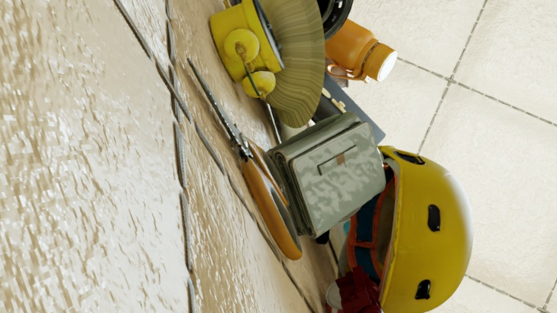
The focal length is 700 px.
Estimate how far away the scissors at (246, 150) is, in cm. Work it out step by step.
Edge pixels: (194, 64), (286, 256)
Actual size across the view ≈ 17.4 cm
Size in pixels = √((286 − 194)² + (256 − 64)²) = 213 px
Distance from the camera = focal length × actual size ÷ size in pixels = 700 × 17.4 ÷ 213 = 57.2 cm
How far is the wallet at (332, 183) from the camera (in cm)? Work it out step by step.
Edge pixels: (285, 193), (380, 152)
Actual size across the view ≈ 10.7 cm
Size in pixels = √((380 − 285)² + (193 − 152)²) = 103 px
Distance from the camera = focal length × actual size ÷ size in pixels = 700 × 10.7 ÷ 103 = 72.7 cm
